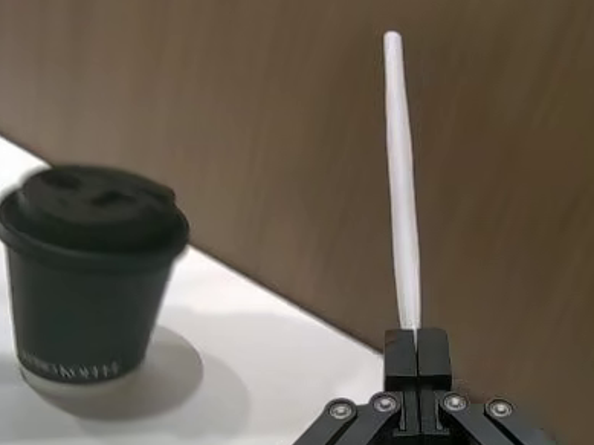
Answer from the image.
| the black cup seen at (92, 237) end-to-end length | 11.3 centimeters |
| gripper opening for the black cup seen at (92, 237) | 7.9 centimeters |
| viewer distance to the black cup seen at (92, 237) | 27.5 centimeters |
